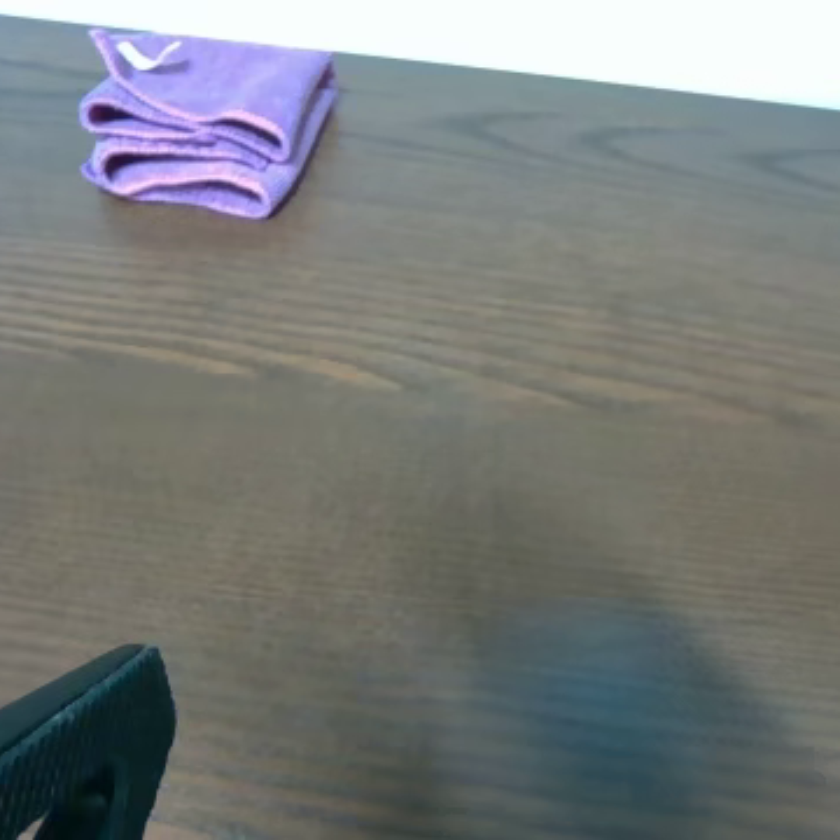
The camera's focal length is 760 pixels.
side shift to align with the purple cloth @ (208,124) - Left: 6.0 in.
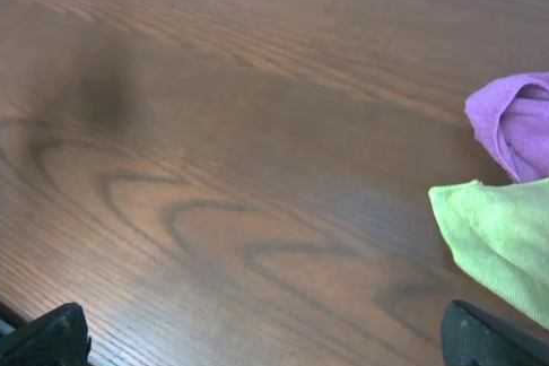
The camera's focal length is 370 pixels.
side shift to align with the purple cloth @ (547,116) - Right: 10.7 in.
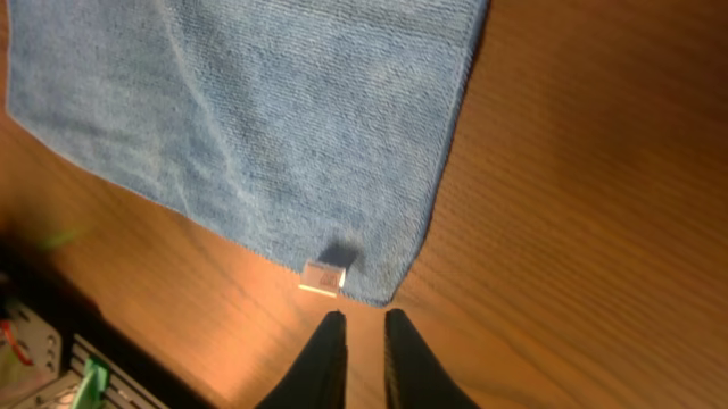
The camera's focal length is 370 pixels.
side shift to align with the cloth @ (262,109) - Left: 2.1 in.
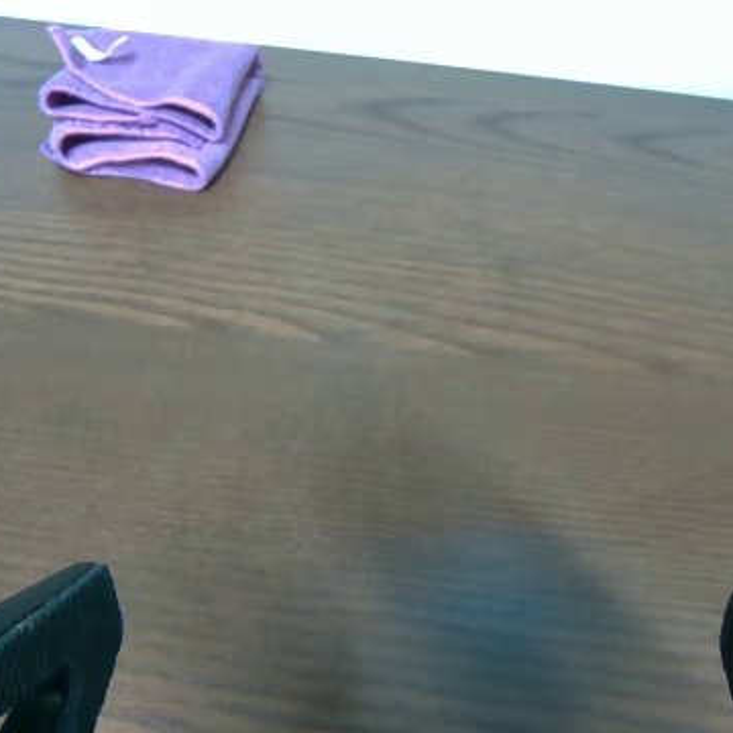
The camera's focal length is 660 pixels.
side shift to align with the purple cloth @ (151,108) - Left: 6.0 in.
